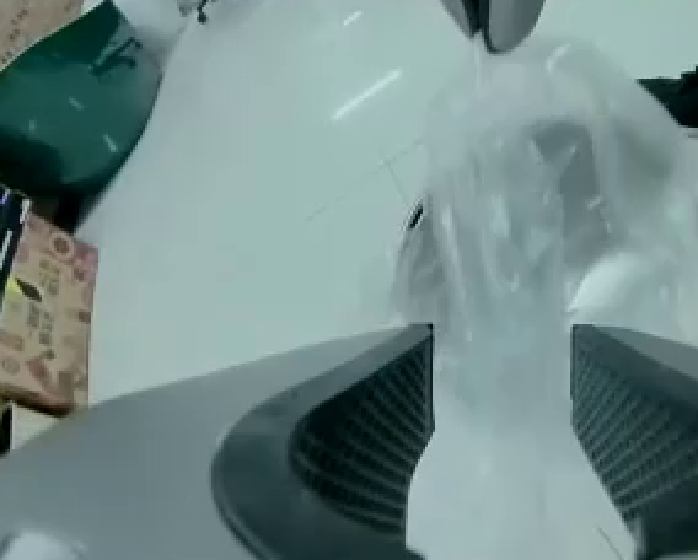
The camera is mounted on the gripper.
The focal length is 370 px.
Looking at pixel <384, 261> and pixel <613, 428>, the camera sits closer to pixel <613, 428>.
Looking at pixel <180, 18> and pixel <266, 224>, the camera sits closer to pixel <266, 224>.
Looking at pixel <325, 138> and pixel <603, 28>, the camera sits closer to pixel <603, 28>.
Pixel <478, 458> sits 0.501 m from the camera.
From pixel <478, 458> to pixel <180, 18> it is 3.035 m.
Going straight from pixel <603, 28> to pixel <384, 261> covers 0.669 m.
